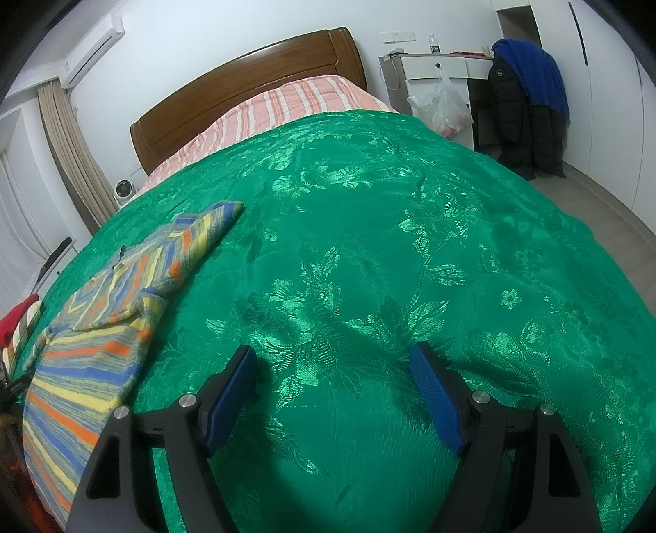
Question: Can you tell me which is farther away, the spot at column 343, row 77 or the spot at column 281, row 370? Reply in plain English.
Answer: Probably the spot at column 343, row 77.

Question: Between the spot at column 294, row 81 and the spot at column 318, row 341, which is nearer the lens? Reply in plain English.
Answer: Going with the spot at column 318, row 341.

Question: Give the depth of the spot at column 282, row 423 relative to the camera. Reply in plain English.
Answer: Its depth is about 9.5 centimeters.

